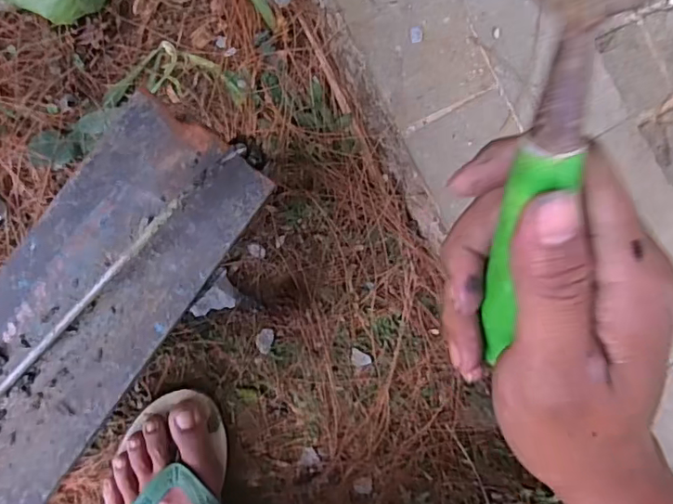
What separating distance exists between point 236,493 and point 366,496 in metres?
0.127

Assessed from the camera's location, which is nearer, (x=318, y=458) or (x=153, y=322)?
(x=153, y=322)

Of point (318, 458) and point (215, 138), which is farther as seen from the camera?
point (318, 458)

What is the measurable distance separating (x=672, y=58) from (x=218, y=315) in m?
0.597

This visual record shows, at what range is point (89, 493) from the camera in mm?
502

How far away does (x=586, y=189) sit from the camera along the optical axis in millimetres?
190

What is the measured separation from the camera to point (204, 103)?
494mm

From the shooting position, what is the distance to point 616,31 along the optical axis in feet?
2.109

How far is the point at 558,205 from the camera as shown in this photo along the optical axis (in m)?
0.175

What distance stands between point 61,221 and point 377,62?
29.0 centimetres

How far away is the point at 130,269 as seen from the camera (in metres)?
0.307

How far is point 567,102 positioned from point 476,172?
4.2 centimetres

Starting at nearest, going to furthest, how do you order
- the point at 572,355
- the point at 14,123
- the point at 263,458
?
the point at 572,355
the point at 14,123
the point at 263,458

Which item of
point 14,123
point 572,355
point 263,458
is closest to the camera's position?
point 572,355

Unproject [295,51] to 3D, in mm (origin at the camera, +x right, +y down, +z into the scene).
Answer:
(-40, -189, 495)

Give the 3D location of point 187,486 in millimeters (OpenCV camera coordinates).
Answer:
(-132, 202, 472)

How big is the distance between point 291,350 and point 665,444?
33.7cm

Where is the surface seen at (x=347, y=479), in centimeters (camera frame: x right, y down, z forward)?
(0.7, 22.0, 54.9)

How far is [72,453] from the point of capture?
1.006 feet

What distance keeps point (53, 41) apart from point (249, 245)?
25.6 cm

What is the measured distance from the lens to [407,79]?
46.6 centimetres

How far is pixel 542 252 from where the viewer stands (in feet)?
0.592
